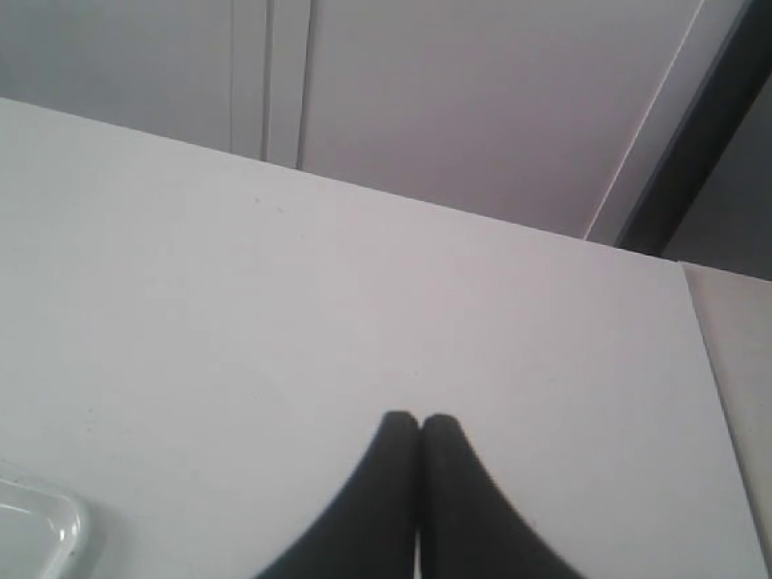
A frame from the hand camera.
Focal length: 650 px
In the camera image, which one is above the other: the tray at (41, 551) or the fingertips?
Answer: the fingertips
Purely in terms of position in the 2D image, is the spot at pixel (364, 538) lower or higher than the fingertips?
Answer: lower
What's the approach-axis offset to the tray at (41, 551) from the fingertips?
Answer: 201 millimeters
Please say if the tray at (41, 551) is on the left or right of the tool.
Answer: left
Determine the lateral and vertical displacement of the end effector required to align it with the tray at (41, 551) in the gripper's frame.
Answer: left: 211 millimeters, then down: 197 millimeters
